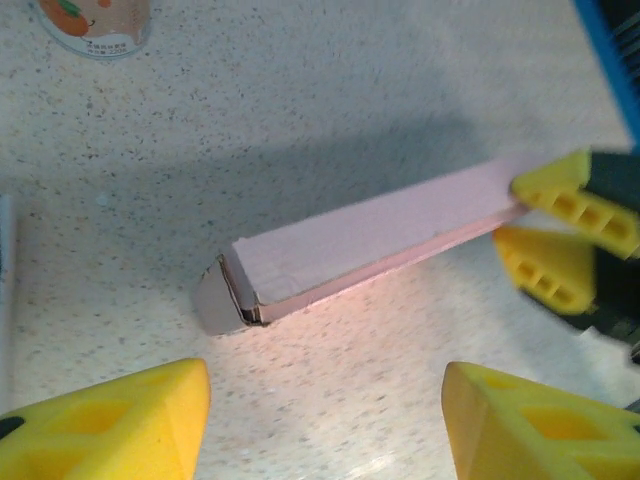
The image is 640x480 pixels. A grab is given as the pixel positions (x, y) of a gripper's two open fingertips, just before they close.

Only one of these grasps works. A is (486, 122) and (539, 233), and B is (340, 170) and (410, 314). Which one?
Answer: B

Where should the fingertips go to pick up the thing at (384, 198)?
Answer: [[379, 183], [421, 281]]

